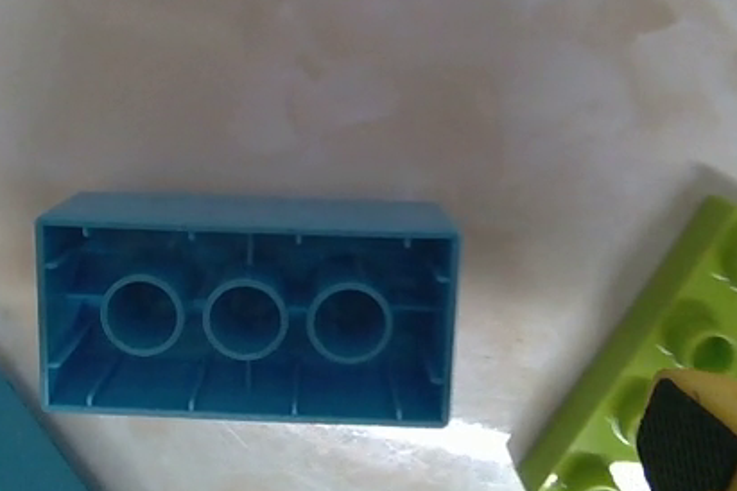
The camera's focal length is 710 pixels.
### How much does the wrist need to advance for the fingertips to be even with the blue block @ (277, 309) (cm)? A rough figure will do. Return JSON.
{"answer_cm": 2}

